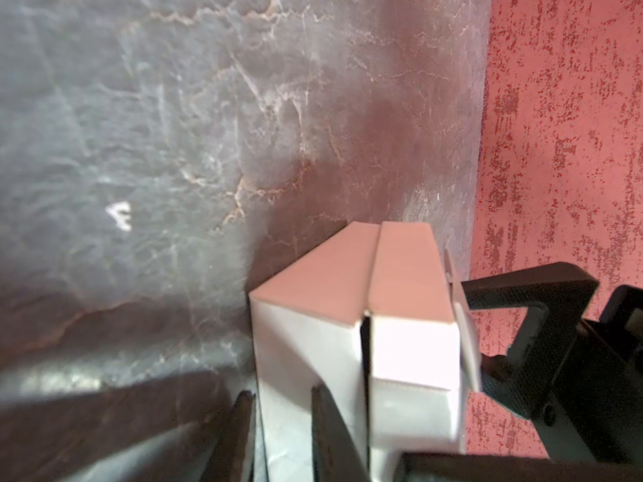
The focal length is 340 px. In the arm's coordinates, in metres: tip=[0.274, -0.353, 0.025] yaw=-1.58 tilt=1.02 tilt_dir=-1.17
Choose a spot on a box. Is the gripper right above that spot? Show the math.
Box: at (306, 296)
Spot straight below the gripper: (284, 405)
Offset right in the picture ≈ 0.006 m
Offset up in the picture ≈ 0.029 m
Picture right, in the arm's axes = (cos(yaw), sin(yaw)) = (cos(-1.58), sin(-1.58)) = (-0.009, -1.000)
Picture up, in the arm's axes = (-sin(yaw), cos(yaw)) = (1.000, -0.009)
Move = offset right × picture right + offset up × picture up = 0.006 × (-0.009, -1.000) + 0.029 × (1.000, -0.009) = (0.029, -0.006) m
Target = tip + move = (0.274, -0.353) + (0.029, -0.006) = (0.303, -0.359) m
Distance to move = √(0.029² + (-0.006)²) = 0.030 m
Lined up (within 0.02 m)? 0.030 ≥ 0.02, so no
